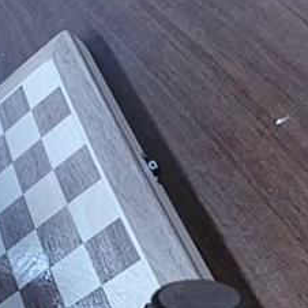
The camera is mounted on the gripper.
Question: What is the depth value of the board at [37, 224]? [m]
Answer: 0.305

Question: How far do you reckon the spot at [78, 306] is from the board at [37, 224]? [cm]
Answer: 6.6

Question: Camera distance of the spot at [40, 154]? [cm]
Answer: 32.7

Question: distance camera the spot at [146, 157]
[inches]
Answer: 12.3

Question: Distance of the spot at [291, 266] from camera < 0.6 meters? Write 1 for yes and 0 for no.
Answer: 1

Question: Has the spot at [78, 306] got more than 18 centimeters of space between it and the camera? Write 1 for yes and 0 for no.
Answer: 1

